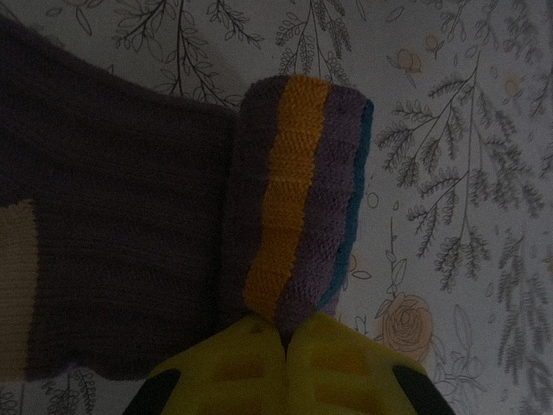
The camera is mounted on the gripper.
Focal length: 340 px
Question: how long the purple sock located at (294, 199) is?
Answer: 2 in

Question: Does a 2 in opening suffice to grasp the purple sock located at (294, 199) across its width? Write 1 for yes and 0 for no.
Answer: 1

